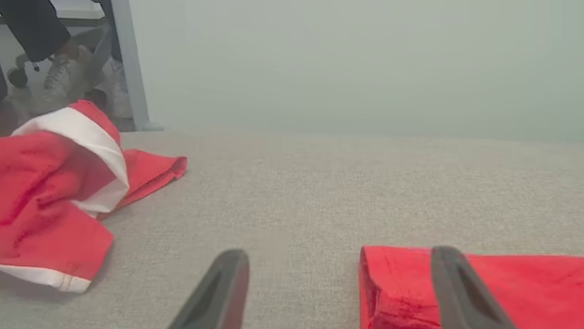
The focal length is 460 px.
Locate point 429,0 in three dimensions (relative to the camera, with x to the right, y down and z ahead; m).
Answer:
(0.224, -0.264, 0.763)

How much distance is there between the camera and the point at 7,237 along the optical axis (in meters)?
0.296

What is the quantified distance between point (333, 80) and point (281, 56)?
0.318 ft

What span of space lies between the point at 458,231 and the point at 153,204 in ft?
0.815

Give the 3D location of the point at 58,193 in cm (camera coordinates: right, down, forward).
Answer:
(-15.9, 2.1, 33.4)

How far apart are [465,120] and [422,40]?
16.9 centimetres

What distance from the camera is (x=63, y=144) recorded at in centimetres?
34.1

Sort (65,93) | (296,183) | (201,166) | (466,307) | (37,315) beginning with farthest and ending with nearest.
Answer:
1. (65,93)
2. (201,166)
3. (296,183)
4. (37,315)
5. (466,307)

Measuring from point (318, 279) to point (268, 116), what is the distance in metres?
0.614

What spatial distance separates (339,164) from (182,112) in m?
0.524

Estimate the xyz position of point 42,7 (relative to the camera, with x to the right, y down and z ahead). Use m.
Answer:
(-0.785, -0.490, 1.622)

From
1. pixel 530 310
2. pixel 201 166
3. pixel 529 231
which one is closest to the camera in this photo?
pixel 530 310

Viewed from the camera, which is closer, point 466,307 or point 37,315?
point 466,307

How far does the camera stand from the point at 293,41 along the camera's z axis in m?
0.820

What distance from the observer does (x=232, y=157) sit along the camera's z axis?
0.478 metres

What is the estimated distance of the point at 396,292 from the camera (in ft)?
0.776

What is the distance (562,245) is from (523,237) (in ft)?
0.095

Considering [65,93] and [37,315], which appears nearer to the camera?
[37,315]

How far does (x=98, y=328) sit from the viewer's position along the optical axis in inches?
10.86

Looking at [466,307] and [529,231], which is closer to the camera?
[466,307]

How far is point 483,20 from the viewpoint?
763mm

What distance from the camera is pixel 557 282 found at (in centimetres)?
27.9

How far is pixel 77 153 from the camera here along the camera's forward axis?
0.347 meters
